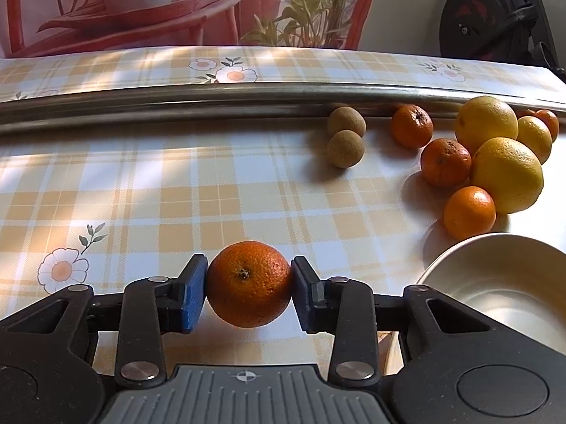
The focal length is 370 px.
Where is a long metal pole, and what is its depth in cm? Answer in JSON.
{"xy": [156, 106], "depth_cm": 25.6}
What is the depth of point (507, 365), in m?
0.052
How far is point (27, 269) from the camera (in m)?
0.175
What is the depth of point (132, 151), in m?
0.248
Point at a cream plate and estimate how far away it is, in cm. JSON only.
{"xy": [513, 277], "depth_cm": 17.6}
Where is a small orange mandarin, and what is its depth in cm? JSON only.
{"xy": [249, 284], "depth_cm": 12.8}
